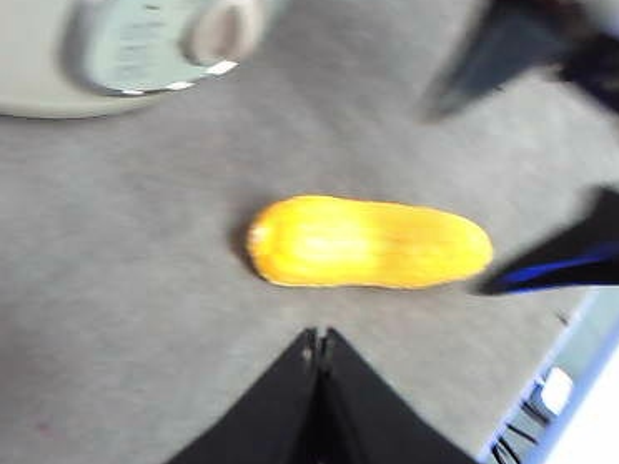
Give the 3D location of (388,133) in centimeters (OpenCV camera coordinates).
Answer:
(4.7, -5.8, 44.4)

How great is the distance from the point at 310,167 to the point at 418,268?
83 mm

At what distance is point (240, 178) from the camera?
0.388m

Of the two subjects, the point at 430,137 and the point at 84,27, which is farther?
the point at 430,137

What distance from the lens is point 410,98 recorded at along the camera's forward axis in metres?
0.465

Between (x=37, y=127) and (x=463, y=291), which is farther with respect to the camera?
(x=463, y=291)

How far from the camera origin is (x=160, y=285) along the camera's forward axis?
0.345 m

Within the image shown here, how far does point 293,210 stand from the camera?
357mm

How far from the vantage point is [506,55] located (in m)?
0.276

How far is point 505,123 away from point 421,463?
431 mm

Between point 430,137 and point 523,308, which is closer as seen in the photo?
point 523,308

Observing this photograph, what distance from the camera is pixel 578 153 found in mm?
505

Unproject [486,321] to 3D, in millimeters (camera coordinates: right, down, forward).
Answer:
(96, 49, 410)

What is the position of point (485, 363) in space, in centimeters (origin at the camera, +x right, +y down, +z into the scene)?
(9.2, 6.9, 39.7)

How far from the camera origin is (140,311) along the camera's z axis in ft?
1.101

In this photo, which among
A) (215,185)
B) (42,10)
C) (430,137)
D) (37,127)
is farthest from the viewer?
(430,137)

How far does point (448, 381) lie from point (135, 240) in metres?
0.170

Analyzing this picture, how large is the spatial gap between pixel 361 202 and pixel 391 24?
16.4 cm

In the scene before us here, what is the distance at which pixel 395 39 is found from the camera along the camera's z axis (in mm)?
484

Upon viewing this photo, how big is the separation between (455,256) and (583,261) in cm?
11.4

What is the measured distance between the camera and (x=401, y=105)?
459 millimetres

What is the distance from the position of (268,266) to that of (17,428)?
124mm

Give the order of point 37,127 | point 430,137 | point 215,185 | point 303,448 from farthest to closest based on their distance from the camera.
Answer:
1. point 430,137
2. point 215,185
3. point 37,127
4. point 303,448
